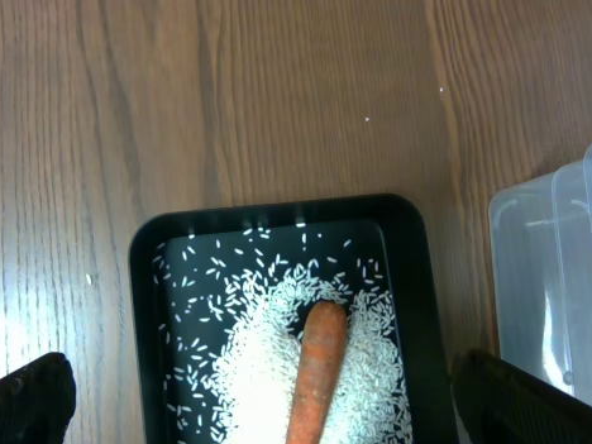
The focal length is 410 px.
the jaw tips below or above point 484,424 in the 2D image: above
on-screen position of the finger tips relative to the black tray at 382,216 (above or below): below
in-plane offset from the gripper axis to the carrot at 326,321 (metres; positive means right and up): [0.043, -0.098]
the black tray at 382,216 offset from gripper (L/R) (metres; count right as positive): 0.087
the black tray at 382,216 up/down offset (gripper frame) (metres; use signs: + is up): -0.050
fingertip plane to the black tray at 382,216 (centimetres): 19.8
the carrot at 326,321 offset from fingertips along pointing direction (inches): 5.5
